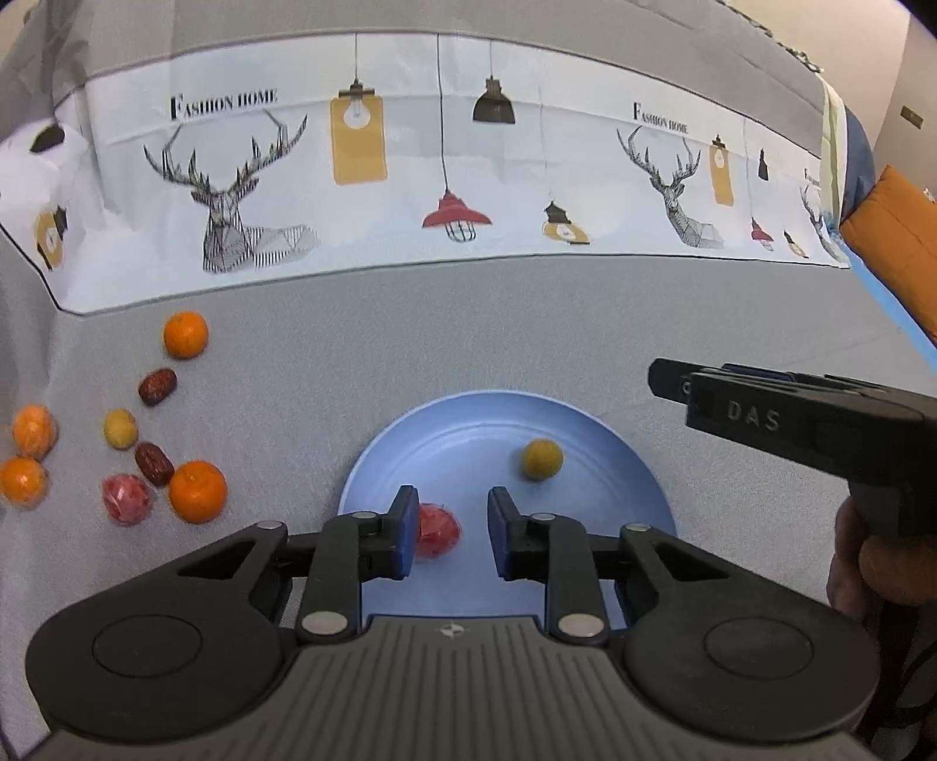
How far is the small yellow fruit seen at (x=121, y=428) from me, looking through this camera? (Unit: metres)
Maybe 0.228 metres.

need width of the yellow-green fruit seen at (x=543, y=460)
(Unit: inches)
Approximately 1.1 inches.

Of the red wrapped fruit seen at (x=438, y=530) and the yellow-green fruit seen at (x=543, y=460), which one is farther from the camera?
My answer is the yellow-green fruit.

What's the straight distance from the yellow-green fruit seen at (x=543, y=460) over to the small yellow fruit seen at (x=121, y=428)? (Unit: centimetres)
Just about 28.1 centimetres.

